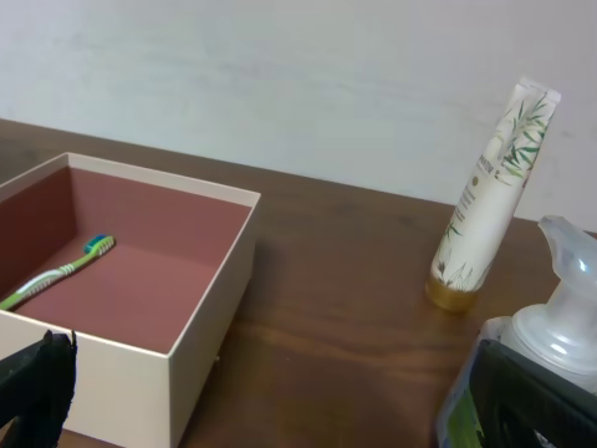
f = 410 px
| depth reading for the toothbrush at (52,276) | 34.8 centimetres |
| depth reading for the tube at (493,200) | 32.1 centimetres |
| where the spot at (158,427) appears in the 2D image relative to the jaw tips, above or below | below |
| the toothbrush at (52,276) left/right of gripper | left |
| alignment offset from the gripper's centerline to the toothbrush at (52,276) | 19.1 centimetres to the left, then 11.6 centimetres down |
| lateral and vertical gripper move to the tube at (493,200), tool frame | 17.6 centimetres to the right, then 4.7 centimetres down |
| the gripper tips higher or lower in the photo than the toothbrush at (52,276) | lower |
